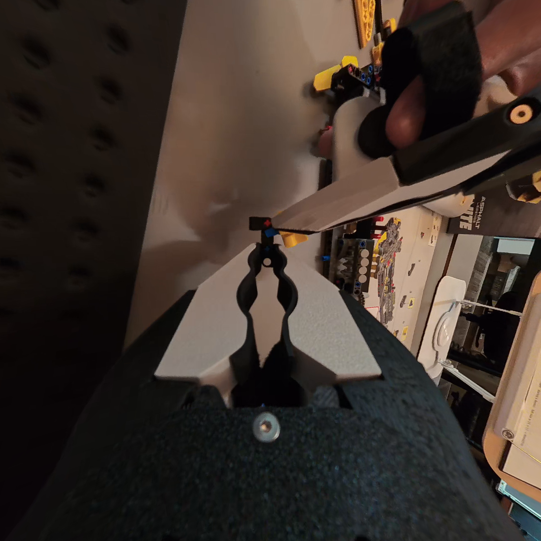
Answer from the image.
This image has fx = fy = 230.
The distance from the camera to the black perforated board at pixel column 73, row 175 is 10.2 centimetres.
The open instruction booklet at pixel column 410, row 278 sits 35.0 centimetres from the camera.
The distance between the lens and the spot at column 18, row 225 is 9.5 centimetres.
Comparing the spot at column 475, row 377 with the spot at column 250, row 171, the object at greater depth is the spot at column 475, row 377.
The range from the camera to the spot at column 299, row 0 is 16.7 centimetres.
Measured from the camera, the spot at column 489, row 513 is 4.1 centimetres away.
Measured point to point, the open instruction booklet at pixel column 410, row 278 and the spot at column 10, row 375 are 41.6 centimetres apart.
